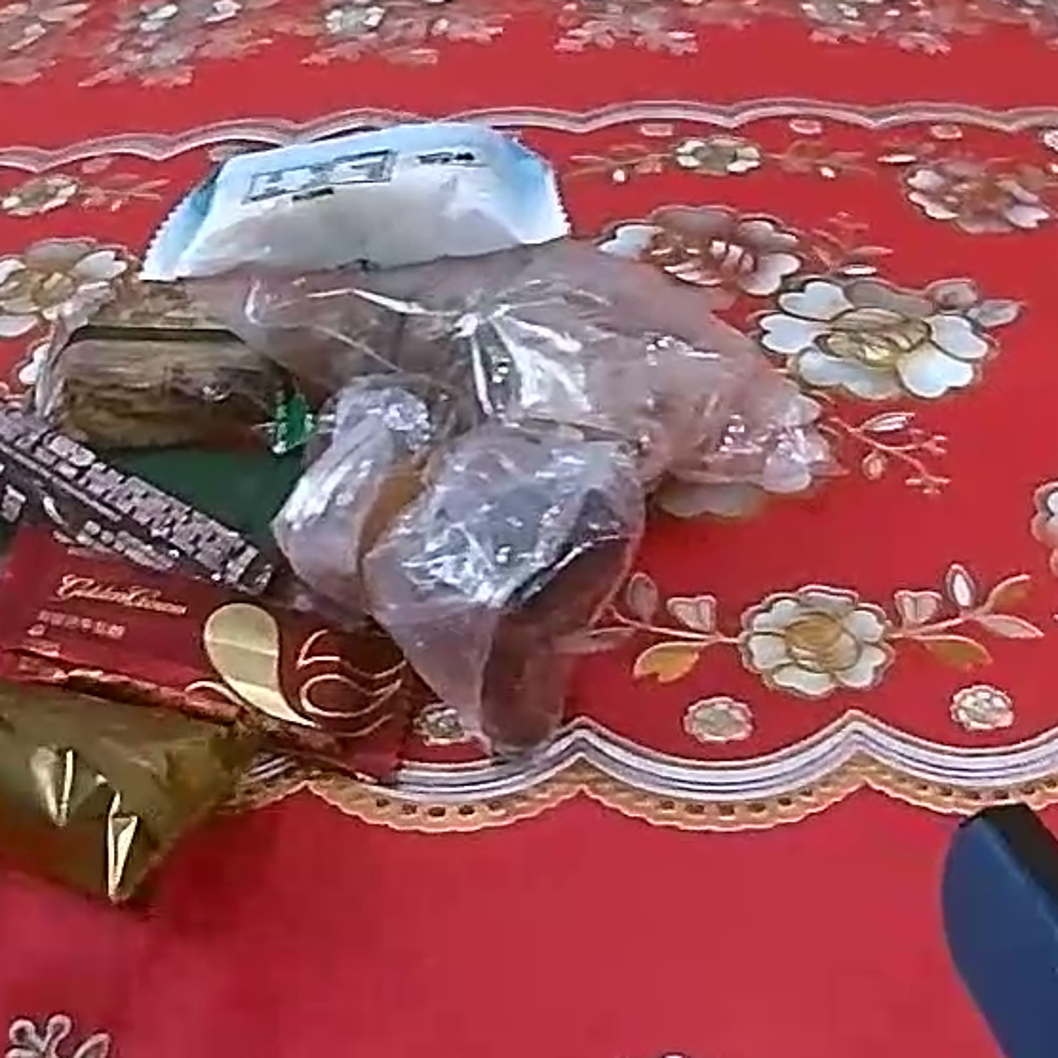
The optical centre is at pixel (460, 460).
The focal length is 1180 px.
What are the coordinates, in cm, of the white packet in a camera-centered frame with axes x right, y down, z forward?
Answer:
-1.0, -5.8, 24.2
